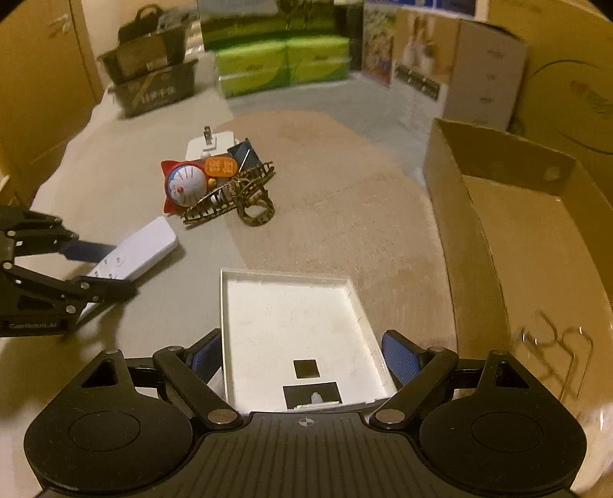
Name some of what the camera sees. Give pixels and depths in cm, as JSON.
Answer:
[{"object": "white square plastic cover", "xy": [299, 333], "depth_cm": 13.7}, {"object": "grey-and-tan mat", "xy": [337, 199], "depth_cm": 25.9}, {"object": "open cardboard box", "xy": [479, 245], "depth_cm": 14.6}]

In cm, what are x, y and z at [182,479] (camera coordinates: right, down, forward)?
(-2.1, 3.7, 3.6)

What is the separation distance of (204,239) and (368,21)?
1.793 feet

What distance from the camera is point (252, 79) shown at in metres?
0.440

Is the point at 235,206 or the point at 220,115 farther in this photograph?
the point at 220,115

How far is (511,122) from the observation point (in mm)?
295

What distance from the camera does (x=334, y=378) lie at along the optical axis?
122mm

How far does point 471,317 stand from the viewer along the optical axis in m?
0.150

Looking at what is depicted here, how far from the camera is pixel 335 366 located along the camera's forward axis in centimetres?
12.6

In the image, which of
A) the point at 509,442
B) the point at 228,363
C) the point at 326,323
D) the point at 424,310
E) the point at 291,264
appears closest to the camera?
the point at 509,442

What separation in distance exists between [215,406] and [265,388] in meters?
0.059

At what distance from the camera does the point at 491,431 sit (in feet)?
0.143

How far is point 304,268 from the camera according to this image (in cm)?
21.2

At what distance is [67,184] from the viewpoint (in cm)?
32.7

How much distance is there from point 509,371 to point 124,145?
53.0 cm

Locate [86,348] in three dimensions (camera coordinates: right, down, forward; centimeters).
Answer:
(-17.1, 6.6, 17.0)

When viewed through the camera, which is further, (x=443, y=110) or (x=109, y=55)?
(x=109, y=55)

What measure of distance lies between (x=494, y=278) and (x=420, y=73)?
0.294 meters
